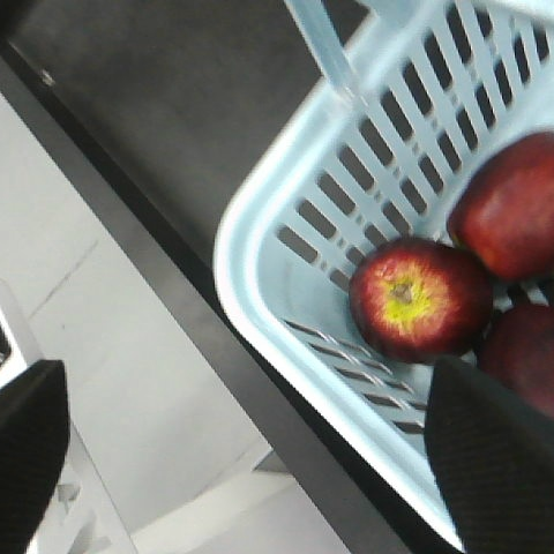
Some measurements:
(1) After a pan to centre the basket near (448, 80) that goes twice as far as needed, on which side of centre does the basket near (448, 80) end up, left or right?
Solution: left
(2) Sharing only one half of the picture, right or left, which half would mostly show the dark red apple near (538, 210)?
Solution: right
